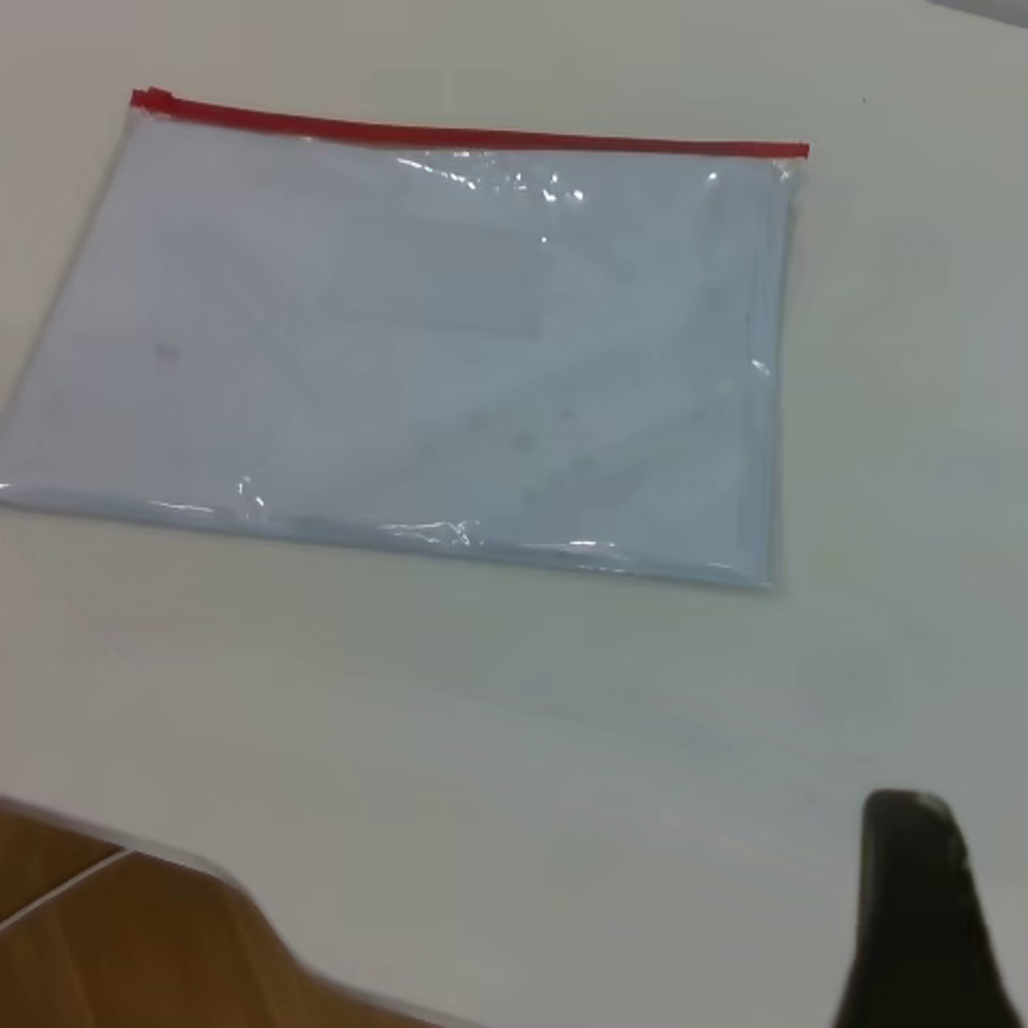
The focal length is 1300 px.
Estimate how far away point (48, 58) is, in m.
0.647
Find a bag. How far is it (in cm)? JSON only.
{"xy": [435, 341], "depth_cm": 57.6}
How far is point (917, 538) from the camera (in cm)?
54.7
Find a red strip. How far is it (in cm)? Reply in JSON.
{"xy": [155, 101], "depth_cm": 63.5}
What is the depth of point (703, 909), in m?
0.462
